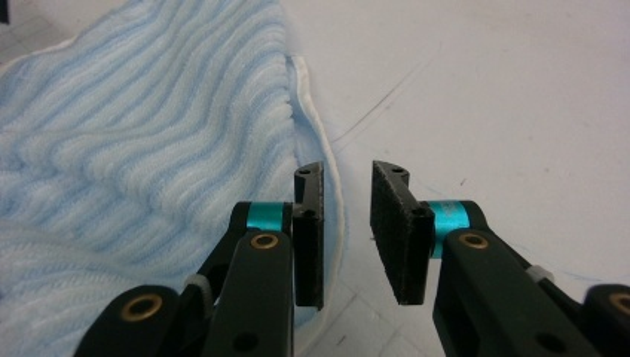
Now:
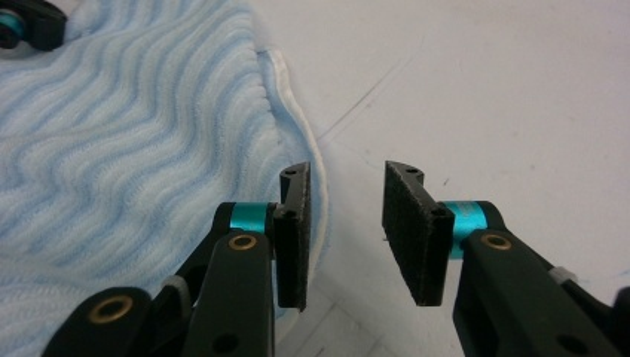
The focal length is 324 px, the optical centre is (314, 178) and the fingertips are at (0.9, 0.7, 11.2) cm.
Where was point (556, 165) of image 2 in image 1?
[570, 169]
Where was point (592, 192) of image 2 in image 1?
[605, 196]
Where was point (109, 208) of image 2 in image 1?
[140, 202]
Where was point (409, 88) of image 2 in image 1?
[426, 91]
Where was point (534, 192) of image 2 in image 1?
[547, 195]
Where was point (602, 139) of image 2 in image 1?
[616, 144]
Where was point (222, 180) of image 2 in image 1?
[240, 180]
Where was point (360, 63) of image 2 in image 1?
[380, 66]
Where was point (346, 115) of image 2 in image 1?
[366, 116]
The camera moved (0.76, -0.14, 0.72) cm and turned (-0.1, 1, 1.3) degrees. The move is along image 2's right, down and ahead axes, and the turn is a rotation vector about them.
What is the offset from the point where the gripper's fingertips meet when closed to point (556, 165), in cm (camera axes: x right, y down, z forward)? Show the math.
Same point in image 1: (570, 169)
Lens distortion: small
With the camera's turn undone = (570, 169) rotated by (0.1, -1, -1.3) degrees = (561, 163)
Shift in x = 561 - 556 = 5 px, too small to triangulate
Depth ≈ 14.4 cm
Right of the camera ≈ 10.9 cm
Down from the camera ≈ -0.5 cm
Offset = (right, down, depth) - fingertips = (10.9, -0.5, 14.4) - (0.9, 0.7, 11.2) = (10.0, -1.2, 3.2) cm
If I closed now, would that point be between the fingertips? no
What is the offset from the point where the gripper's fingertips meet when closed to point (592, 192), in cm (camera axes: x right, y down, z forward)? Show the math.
Same point in image 1: (605, 196)
Lens distortion: small
With the camera's turn undone = (605, 196) rotated by (0.1, -1, -1.3) degrees = (595, 189)
Shift in x = 595 - 592 = 3 px, too small to triangulate
Depth ≈ 13.6 cm
Right of the camera = (x - centre x) · depth / focal length = (592 - 314) · 13.6 / 324 = 11.7 cm
Down from the camera = (y - centre y) · depth / focal length = (192 - 178) · 13.6 / 324 = 0.6 cm
Offset = (right, down, depth) - fingertips = (11.7, 0.6, 13.6) - (0.9, 0.7, 11.2) = (10.8, -0.1, 2.4) cm
If I closed now, would that point be between the fingertips? no
